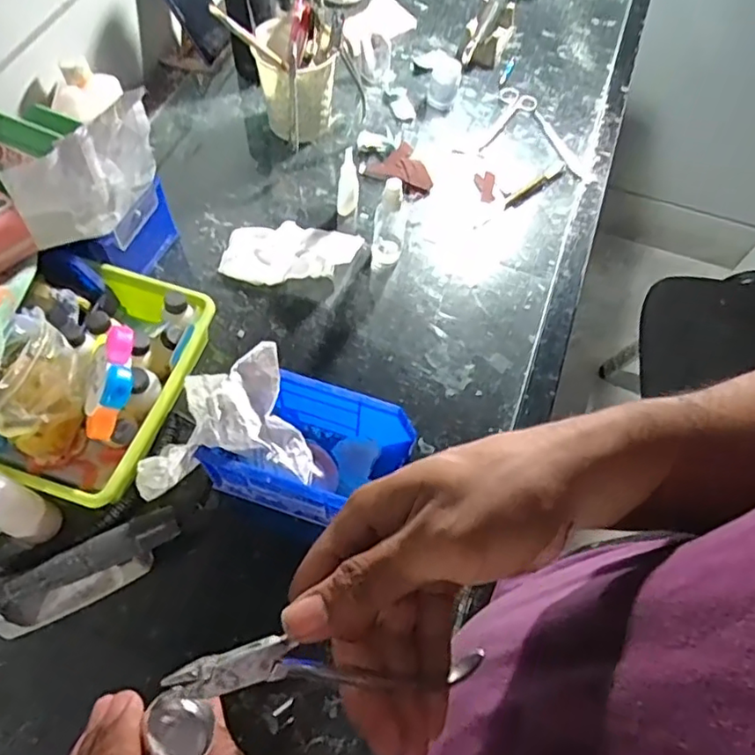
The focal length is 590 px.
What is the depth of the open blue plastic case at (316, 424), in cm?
53.6
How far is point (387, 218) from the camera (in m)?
0.636
